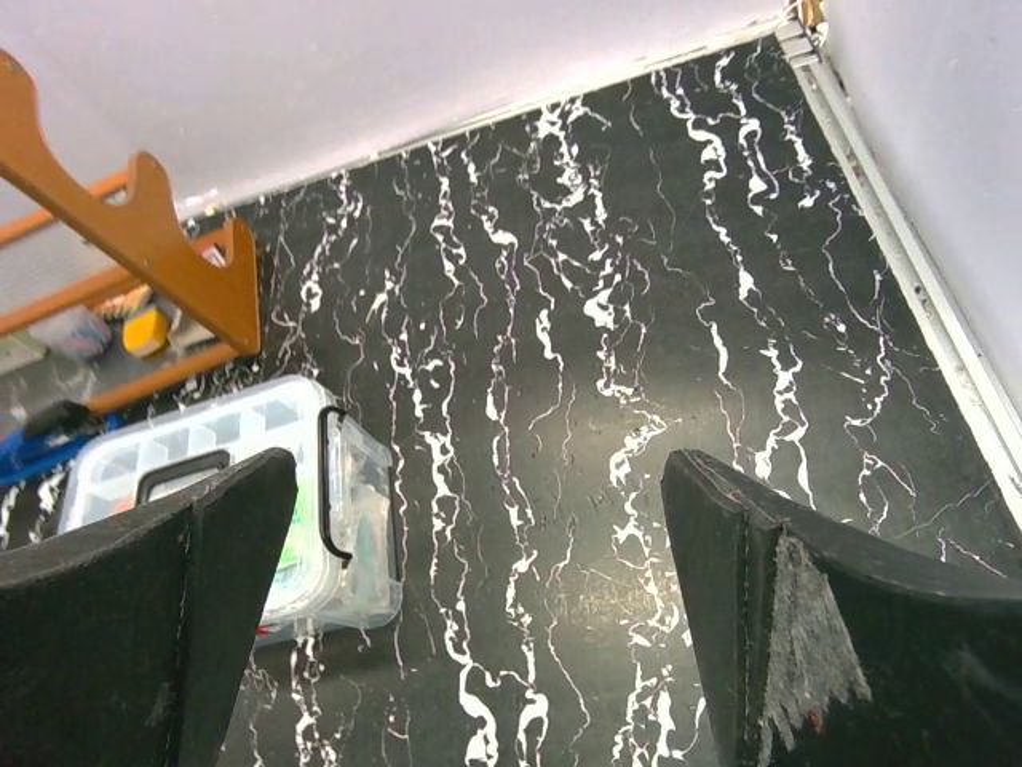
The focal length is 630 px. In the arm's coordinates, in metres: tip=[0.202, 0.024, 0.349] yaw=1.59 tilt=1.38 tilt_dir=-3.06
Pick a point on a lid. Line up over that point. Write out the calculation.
Lid: pixel (144, 462)
Where the gripper would land: (643, 629)
Gap right in the image ≈ -0.338 m
Gap up in the image ≈ 0.116 m
Image right, in the arm's axes = (cos(yaw), sin(yaw)) = (cos(1.59), sin(1.59)) = (-0.019, 1.000)
Image up, in the arm's axes = (-sin(yaw), cos(yaw)) = (-1.000, -0.019)
Move = gap right × image right + gap up × image up = -0.338 × (-0.019, 1.000) + 0.116 × (-1.000, -0.019) = (-0.110, -0.340) m
New position = tip + move = (0.202, 0.024) + (-0.110, -0.340) = (0.092, -0.316) m
Length of the move = √((-0.110)² + (-0.340)²) = 0.357 m
Lined up already (within 0.02 m)? 0.357 ≥ 0.02, so no
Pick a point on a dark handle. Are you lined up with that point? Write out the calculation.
Dark handle: pixel (328, 411)
Where the gripper would land: (643, 629)
Gap right in the image ≈ -0.190 m
Gap up in the image ≈ 0.139 m
Image right, in the arm's axes = (cos(yaw), sin(yaw)) = (cos(1.59), sin(1.59)) = (-0.019, 1.000)
Image up, in the arm's axes = (-sin(yaw), cos(yaw)) = (-1.000, -0.019)
Move = gap right × image right + gap up × image up = -0.190 × (-0.019, 1.000) + 0.139 × (-1.000, -0.019) = (-0.135, -0.193) m
New position = tip + move = (0.202, 0.024) + (-0.135, -0.193) = (0.067, -0.169) m
Length of the move = √((-0.135)² + (-0.193)²) = 0.236 m
Lined up (within 0.02 m)? 0.236 ≥ 0.02, so no
